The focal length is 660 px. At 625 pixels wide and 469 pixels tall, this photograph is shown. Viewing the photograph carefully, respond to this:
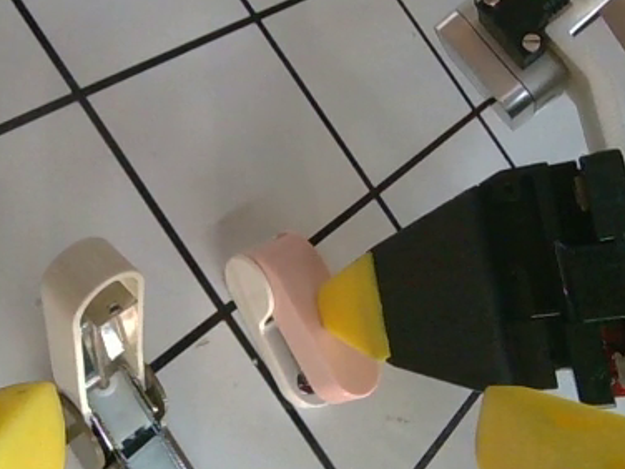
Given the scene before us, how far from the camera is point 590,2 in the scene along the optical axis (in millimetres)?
195

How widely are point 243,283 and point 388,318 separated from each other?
0.207 feet

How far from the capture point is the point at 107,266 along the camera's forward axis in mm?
161

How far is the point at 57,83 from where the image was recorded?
9.41 inches

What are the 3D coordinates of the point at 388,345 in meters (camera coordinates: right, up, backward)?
(0.023, -0.033, -0.206)

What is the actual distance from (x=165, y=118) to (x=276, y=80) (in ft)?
0.206

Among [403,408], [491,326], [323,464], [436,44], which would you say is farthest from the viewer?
[436,44]

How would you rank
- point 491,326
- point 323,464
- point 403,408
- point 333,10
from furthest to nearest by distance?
point 333,10 > point 403,408 > point 323,464 > point 491,326

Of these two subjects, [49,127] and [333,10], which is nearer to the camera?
[49,127]

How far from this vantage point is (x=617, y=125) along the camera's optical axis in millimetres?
194

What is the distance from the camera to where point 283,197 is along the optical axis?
0.283m

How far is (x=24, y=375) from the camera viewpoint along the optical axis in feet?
0.678

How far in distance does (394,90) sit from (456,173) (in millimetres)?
54

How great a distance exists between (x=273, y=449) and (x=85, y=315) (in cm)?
11.3

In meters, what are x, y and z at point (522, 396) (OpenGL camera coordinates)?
(0.027, -0.021, -0.089)

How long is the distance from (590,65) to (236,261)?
134 millimetres

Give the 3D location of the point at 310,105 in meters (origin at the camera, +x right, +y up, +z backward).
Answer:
(-0.001, 0.061, -0.306)

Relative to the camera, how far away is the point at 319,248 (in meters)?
0.286

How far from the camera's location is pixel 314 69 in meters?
0.314

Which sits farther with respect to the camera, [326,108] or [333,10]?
[333,10]

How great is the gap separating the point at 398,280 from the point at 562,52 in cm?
8.4

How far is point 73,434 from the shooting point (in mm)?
200

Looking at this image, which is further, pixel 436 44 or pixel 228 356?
pixel 436 44
